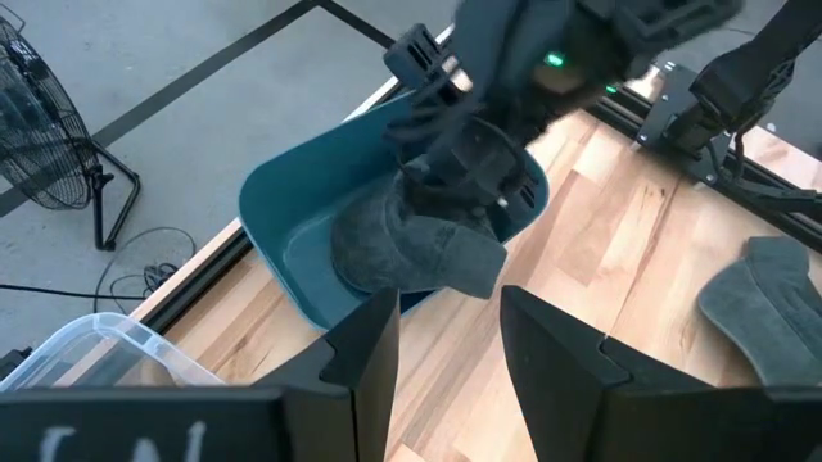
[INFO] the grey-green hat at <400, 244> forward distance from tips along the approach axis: 9.7 inches.
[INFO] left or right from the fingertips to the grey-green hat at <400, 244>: Left.
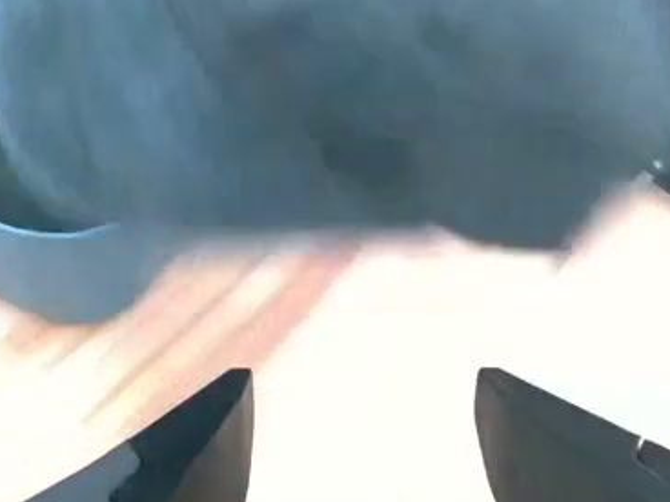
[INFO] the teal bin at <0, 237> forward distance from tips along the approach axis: 5.4 inches.
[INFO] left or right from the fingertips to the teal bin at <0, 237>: Left.
